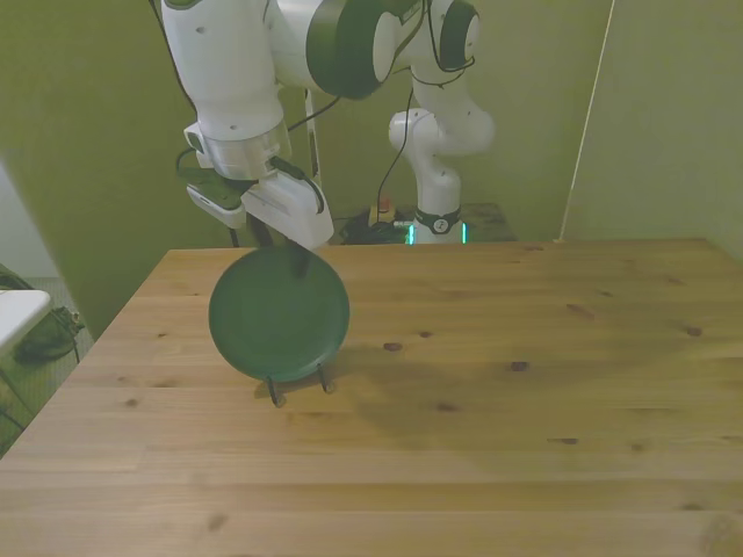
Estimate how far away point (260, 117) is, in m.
0.434
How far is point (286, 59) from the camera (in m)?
0.438
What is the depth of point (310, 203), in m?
0.465
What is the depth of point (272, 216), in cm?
51.6
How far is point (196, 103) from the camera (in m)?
0.422
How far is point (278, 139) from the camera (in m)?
0.460
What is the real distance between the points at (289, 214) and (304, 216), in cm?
2.4
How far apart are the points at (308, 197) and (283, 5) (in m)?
0.178
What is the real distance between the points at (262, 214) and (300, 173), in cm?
10.4
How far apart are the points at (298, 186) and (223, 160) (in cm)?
8.0
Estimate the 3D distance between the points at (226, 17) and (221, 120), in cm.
8.9
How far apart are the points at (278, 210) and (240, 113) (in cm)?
11.1
